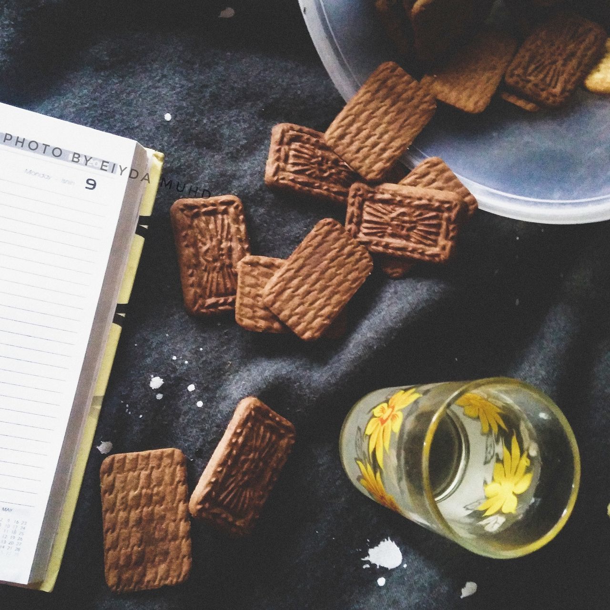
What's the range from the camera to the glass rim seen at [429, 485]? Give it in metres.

around 0.335 metres

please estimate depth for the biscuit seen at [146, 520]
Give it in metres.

around 0.397 metres

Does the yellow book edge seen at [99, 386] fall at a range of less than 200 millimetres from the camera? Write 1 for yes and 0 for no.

0

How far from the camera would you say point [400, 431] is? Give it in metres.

around 0.362 metres

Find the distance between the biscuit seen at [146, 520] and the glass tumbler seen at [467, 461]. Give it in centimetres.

around 13.8 centimetres

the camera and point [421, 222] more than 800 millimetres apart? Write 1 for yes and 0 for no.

0

